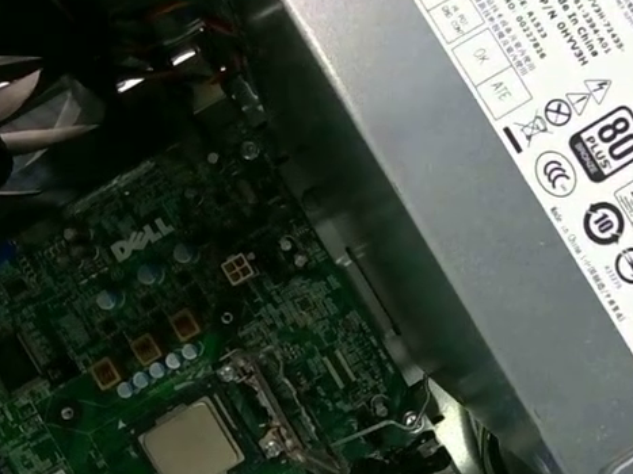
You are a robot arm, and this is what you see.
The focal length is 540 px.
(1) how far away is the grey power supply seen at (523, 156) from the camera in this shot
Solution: 0.085 m from the camera.
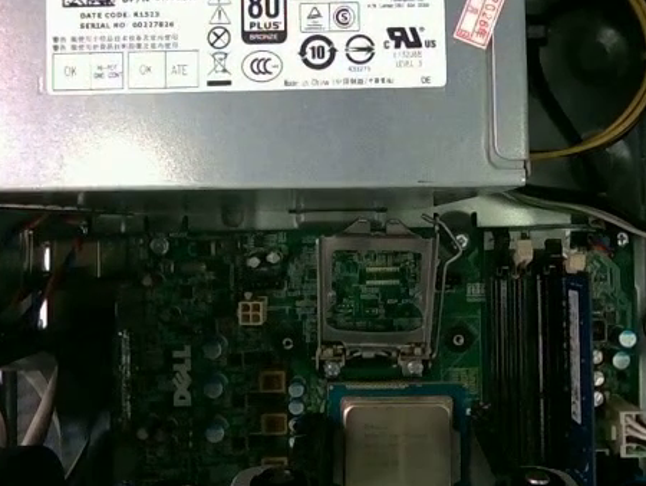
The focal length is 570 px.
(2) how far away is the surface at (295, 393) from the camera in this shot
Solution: 0.247 m from the camera.
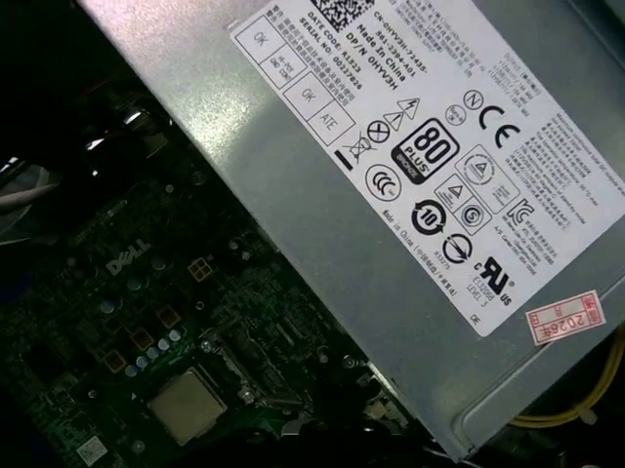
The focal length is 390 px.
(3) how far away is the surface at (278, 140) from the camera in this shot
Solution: 0.075 m from the camera.
